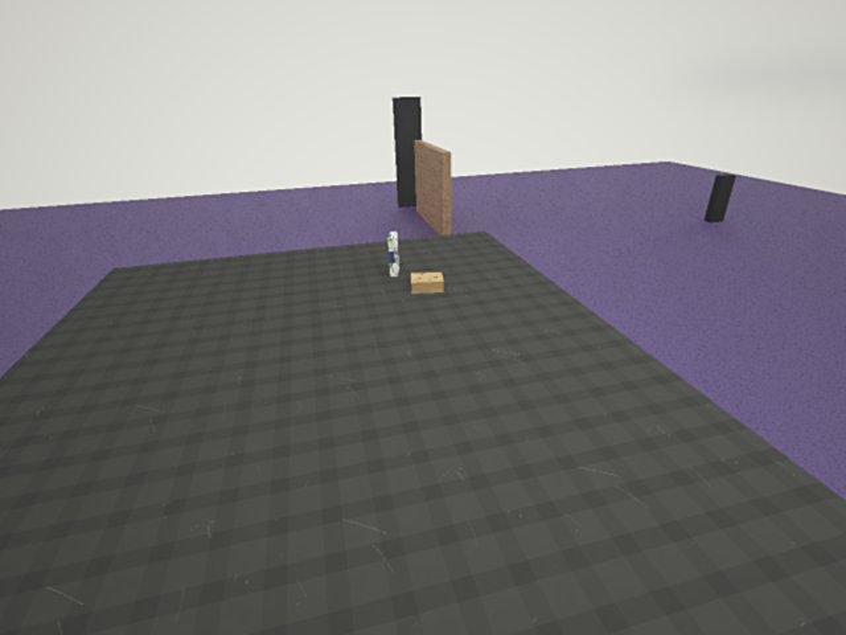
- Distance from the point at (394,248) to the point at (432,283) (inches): 4.8 inches
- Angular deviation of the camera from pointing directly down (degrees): 63°
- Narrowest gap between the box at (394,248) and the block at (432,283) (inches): 2.0 inches
